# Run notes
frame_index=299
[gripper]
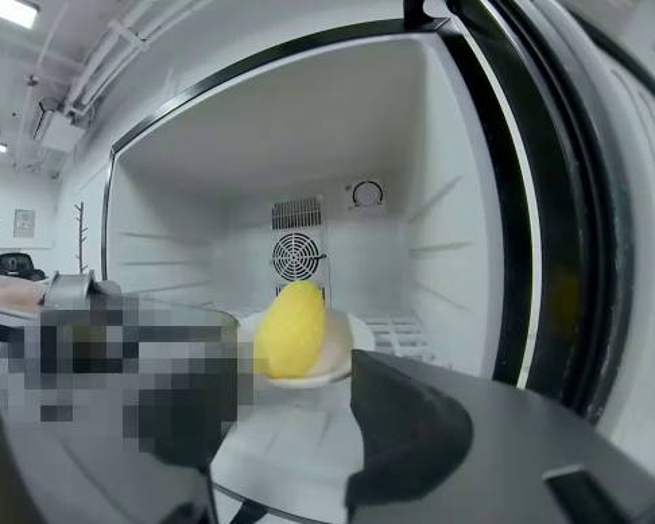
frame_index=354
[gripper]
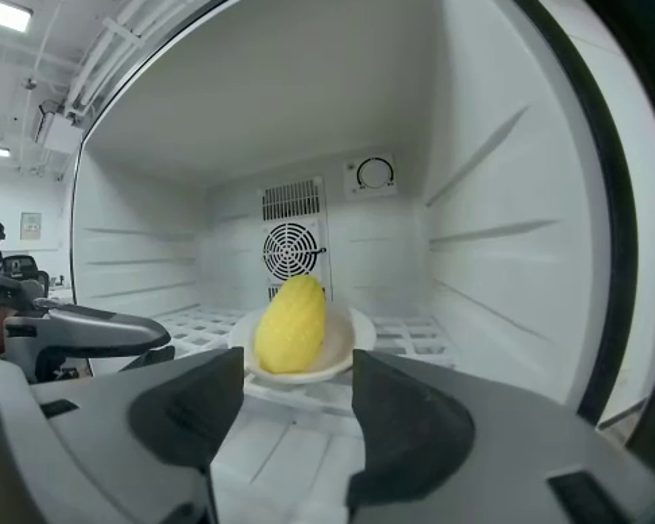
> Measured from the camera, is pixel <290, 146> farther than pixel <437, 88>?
yes
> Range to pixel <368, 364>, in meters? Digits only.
0.088
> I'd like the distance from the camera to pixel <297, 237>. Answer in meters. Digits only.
0.267
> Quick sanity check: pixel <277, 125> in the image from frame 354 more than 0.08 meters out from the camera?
yes
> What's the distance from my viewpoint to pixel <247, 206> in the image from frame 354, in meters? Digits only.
0.294
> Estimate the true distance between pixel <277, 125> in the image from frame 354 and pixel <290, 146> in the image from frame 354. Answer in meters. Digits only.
0.045
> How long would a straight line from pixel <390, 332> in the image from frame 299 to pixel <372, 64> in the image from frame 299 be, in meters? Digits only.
0.244
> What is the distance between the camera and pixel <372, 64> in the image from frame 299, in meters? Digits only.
0.116
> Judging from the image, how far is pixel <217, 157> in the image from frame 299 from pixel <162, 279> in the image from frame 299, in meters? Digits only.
0.201
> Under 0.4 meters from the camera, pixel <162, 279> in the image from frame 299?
yes
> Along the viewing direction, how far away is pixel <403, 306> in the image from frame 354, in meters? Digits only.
0.249
